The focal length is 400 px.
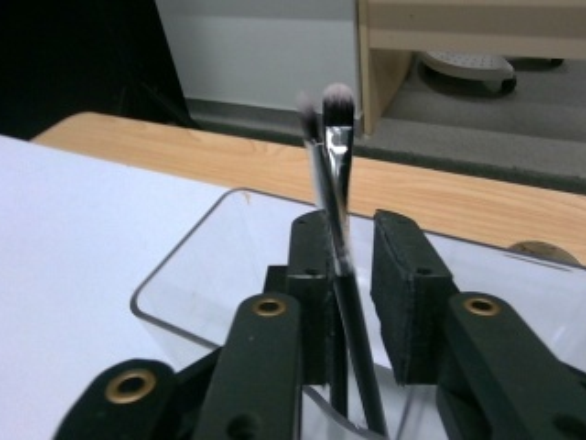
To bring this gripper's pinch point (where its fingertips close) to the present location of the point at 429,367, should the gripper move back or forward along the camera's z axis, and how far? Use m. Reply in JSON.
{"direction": "back", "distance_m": 0.033}

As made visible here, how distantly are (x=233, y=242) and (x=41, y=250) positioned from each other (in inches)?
8.86

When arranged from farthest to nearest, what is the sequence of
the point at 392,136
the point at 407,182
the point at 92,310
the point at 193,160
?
the point at 392,136
the point at 193,160
the point at 407,182
the point at 92,310

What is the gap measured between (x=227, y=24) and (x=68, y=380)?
4.632 ft

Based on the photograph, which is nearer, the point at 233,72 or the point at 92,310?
the point at 92,310

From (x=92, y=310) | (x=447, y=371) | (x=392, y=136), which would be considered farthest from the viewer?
(x=392, y=136)

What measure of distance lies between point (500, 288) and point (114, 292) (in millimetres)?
232

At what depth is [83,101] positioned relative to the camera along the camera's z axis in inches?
50.59

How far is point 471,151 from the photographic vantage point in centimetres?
133.9

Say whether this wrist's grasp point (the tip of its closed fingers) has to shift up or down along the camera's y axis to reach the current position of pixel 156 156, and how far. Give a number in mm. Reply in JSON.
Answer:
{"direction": "up", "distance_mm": 72}

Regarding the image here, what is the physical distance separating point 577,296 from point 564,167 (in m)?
1.365

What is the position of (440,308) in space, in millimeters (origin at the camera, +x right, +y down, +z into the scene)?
(28, 17, 75)

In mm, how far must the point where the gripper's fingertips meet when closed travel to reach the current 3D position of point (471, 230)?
201

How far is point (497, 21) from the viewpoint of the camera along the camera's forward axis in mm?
1060

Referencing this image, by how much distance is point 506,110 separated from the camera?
4.873ft

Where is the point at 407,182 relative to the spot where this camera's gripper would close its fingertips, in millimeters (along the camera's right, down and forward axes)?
(80, -38, 214)

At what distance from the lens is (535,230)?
27.2 centimetres

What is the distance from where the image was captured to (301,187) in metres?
0.342

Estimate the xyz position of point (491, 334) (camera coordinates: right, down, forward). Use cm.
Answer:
(3.1, 1.8, 6.0)

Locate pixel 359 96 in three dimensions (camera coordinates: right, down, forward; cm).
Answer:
(23.4, -43.1, 137.4)

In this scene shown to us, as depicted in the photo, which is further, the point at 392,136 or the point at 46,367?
the point at 392,136

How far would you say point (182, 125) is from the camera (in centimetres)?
147.6

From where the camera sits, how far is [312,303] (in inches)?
2.99

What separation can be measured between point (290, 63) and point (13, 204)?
119.4 centimetres

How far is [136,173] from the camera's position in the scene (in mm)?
366

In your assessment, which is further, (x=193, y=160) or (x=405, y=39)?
(x=405, y=39)
